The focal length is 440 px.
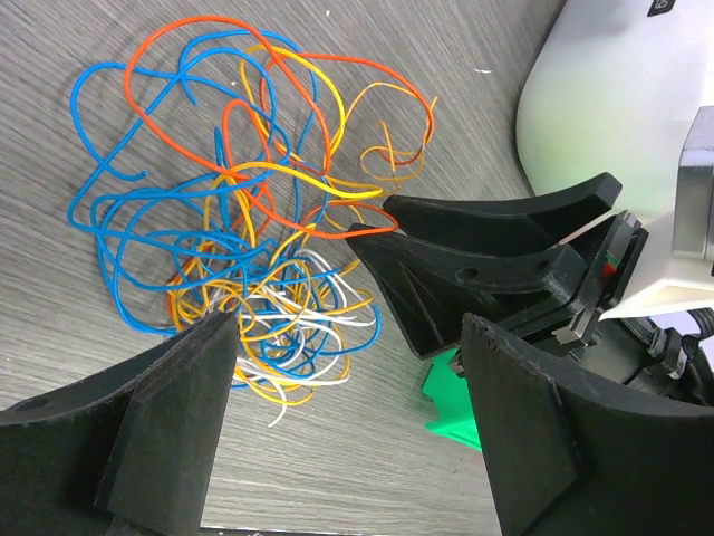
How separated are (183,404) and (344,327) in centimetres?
19.7

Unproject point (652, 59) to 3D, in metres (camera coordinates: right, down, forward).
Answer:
(0.203, -0.146, 0.299)

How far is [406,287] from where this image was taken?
227 millimetres

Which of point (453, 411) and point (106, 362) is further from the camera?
point (453, 411)

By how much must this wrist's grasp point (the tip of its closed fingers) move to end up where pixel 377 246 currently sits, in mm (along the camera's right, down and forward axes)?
(13, -30, 74)

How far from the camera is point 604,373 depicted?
18.4 cm

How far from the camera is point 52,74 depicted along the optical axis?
164 millimetres

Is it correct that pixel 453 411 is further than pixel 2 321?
Yes

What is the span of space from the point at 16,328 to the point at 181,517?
0.123 m

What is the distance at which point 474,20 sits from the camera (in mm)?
328

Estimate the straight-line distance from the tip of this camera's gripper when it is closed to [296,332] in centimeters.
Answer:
9.6

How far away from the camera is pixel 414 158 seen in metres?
0.308

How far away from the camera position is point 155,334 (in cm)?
21.0

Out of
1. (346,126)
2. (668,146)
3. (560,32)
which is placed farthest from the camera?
(560,32)

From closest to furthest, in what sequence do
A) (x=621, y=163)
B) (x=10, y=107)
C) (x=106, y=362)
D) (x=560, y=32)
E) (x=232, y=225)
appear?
1. (x=10, y=107)
2. (x=106, y=362)
3. (x=232, y=225)
4. (x=621, y=163)
5. (x=560, y=32)

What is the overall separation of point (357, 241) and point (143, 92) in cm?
12.0

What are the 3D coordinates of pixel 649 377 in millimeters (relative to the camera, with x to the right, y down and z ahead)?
(124, 46, 185)

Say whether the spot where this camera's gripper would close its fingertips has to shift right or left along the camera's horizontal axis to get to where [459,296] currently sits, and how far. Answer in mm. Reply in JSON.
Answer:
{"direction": "right", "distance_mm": 50}

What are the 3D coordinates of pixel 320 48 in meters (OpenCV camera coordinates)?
(-0.021, -0.123, 0.241)

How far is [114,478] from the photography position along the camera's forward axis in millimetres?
73

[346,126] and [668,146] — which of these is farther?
[668,146]

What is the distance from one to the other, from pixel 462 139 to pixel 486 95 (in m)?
0.047

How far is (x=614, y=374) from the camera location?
18.4cm

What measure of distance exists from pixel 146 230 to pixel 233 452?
139 mm

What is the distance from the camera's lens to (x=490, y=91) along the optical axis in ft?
1.174

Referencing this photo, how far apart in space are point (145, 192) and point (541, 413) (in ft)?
0.586

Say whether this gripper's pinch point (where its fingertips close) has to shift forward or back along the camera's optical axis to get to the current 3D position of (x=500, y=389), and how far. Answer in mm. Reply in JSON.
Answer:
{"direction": "back", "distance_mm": 39}
